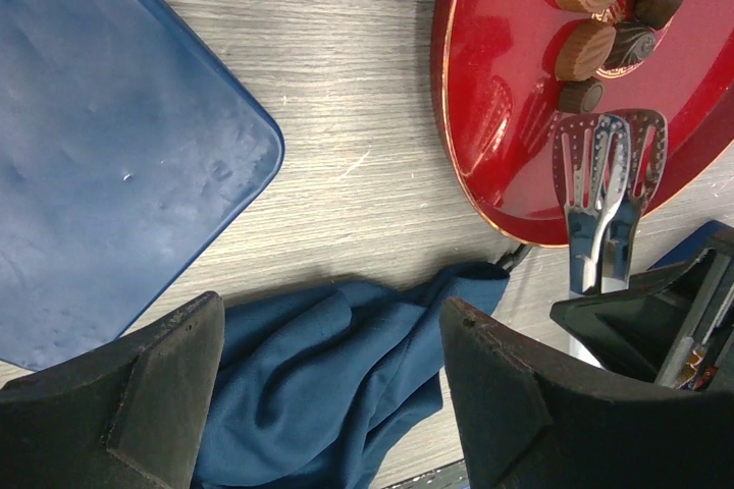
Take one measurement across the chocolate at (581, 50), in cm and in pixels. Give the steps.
True size: about 2.6 cm
Edge pixels: (564, 42), (603, 62)
Apparent size = sqrt((603 - 564)^2 + (62 - 42)^2) = 44 px
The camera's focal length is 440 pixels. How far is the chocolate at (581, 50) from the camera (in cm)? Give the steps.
Distance from the camera = focal length * true size / apparent size = 440 * 2.6 / 44 = 26.0 cm
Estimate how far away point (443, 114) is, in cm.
22.6
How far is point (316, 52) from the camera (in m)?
0.212
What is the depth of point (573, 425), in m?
0.065
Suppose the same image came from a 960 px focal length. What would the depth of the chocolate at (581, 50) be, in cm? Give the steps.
Distance from the camera = focal length * true size / apparent size = 960 * 2.6 / 44 = 56.7 cm
